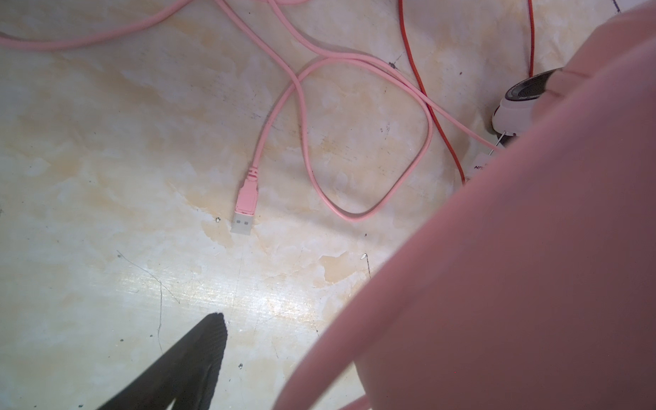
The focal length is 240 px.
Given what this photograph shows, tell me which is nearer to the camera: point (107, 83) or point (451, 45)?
point (107, 83)

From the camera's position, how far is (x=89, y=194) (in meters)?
0.155

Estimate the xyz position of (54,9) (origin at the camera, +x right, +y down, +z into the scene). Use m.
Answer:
(-0.160, -0.107, 0.133)

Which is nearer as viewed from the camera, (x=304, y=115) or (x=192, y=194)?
(x=192, y=194)

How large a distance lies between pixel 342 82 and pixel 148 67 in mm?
145

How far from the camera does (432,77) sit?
247 mm

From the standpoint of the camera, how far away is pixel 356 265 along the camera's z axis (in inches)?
9.80

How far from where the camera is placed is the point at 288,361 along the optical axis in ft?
0.774

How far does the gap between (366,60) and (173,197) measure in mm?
195

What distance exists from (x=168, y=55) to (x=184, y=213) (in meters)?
0.104

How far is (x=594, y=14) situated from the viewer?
34.7 cm

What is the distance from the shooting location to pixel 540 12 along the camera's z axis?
0.980 feet

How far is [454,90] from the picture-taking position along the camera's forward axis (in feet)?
0.859

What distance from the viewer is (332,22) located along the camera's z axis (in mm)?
197

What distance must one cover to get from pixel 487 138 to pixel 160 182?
0.349 m

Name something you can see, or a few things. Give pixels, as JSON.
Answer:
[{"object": "pink cable", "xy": [301, 102]}]

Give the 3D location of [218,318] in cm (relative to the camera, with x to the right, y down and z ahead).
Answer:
(-4.0, 3.9, 9.0)
